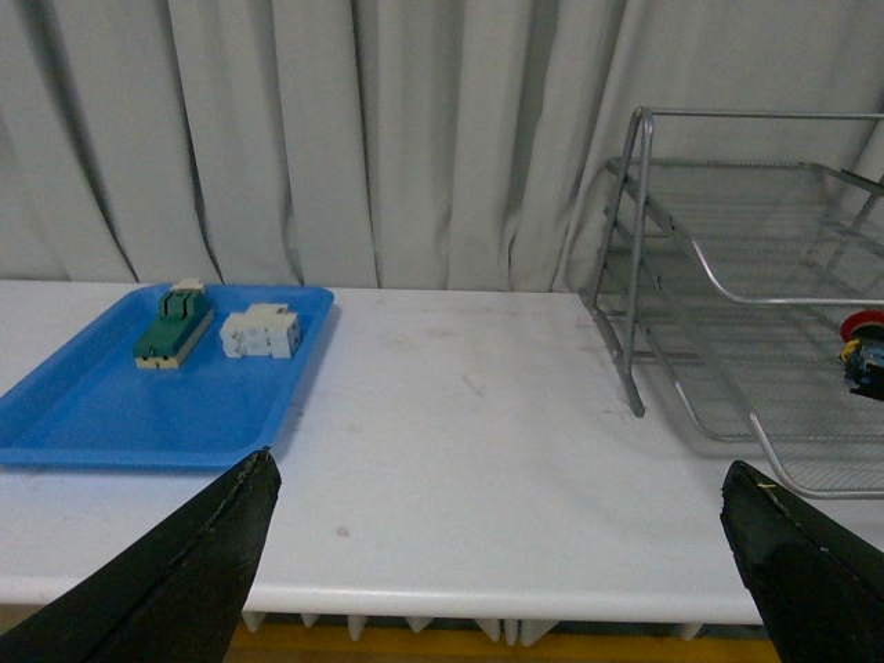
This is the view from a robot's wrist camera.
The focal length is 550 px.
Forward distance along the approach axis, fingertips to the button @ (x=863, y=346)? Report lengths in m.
0.276
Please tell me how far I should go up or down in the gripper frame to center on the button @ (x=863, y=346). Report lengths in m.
down 0.140
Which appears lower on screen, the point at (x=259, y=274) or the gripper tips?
the gripper tips
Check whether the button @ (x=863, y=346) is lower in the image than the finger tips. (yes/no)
no
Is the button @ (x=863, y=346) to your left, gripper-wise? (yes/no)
no
